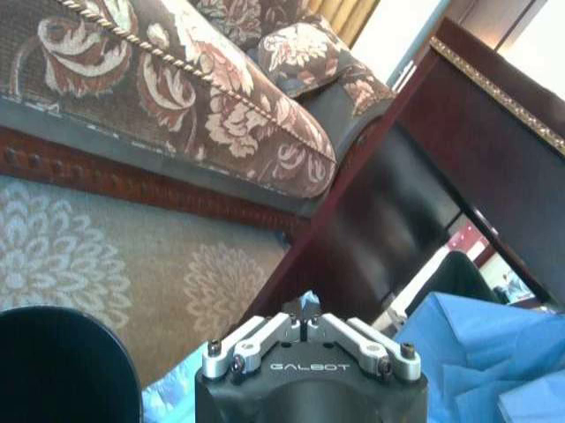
- What's the depth to point 169,264?
- 86.9 centimeters.
- how far away is point 178,26 from the camera in this shot
- 64.0 centimeters.
- Depth estimate for point 290,40, please.
- 126.3 centimeters.
- Which is the far one, point 297,23 or point 379,113?
- Point 297,23.
- If you measured from the camera, would point 115,351 or point 463,50 be closer?
- Point 115,351.
- How far is point 290,40 to point 115,351?
- 115.1 centimeters.
